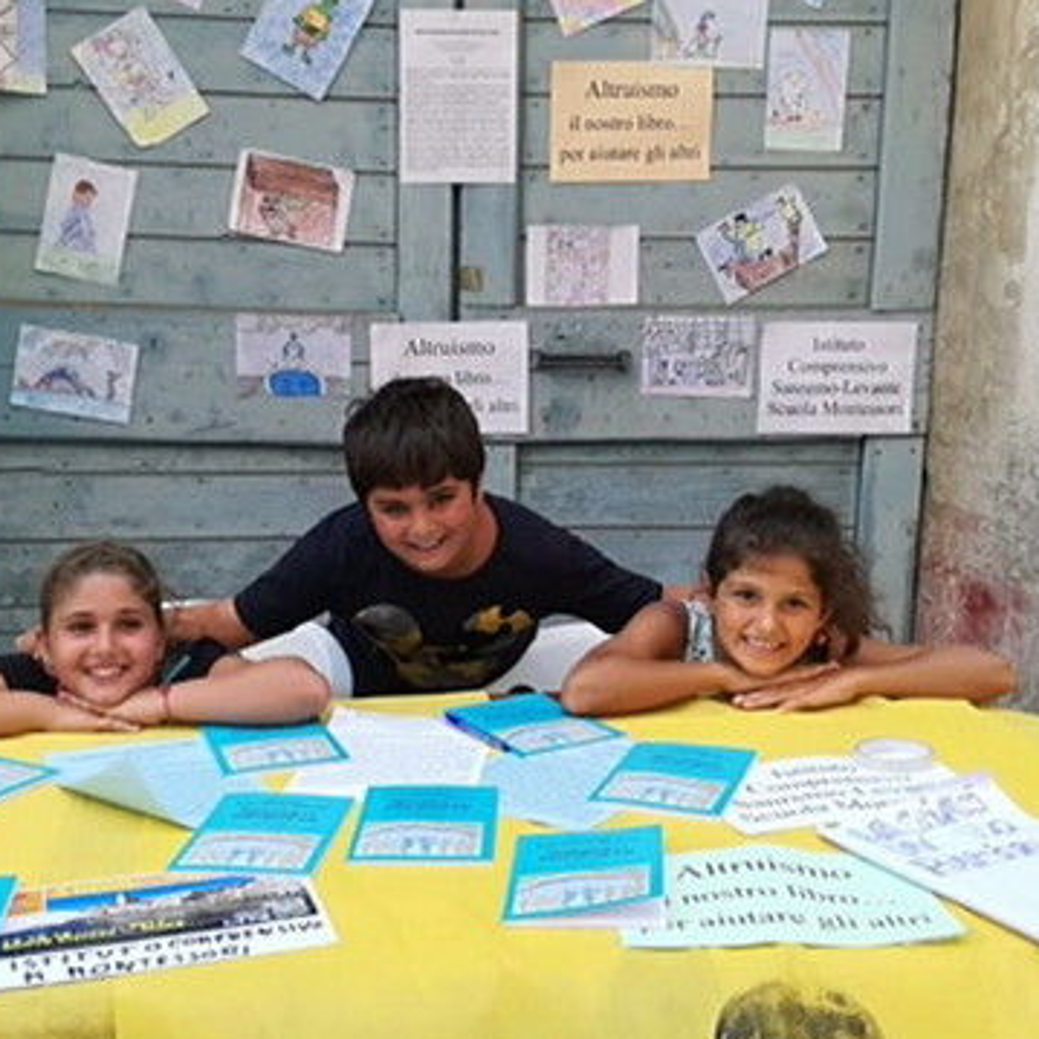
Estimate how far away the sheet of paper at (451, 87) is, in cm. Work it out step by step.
Opposite edges: (458, 9), (458, 185)
True size ≈ 37.4 cm
Apparent size = 185 - 9 = 176 px
Focal length ≈ 1520 px
Distance from the camera = focal length · true size / apparent size = 1520 · 37.4 / 176 = 323.0 cm
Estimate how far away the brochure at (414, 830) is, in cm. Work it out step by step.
Opposite edges: (354, 826), (497, 826)
True size ≈ 15.0 cm
Apparent size = 497 - 354 = 143 px
Distance from the camera = focal length · true size / apparent size = 1520 · 15.0 / 143 = 159.4 cm
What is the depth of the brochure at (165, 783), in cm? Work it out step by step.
Opposite edges: (77, 795), (253, 777)
True size ≈ 20.1 cm
Apparent size = √((253 - 77)² + (795 - 777)²) = 177 px
Distance from the camera = focal length · true size / apparent size = 1520 · 20.1 / 177 = 172.6 cm
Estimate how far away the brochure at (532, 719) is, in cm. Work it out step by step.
Opposite edges: (444, 713), (620, 735)
True size ≈ 22.9 cm
Apparent size = √((620 - 444)² + (735 - 713)²) = 177 px
Distance from the camera = focal length · true size / apparent size = 1520 · 22.9 / 177 = 196.7 cm
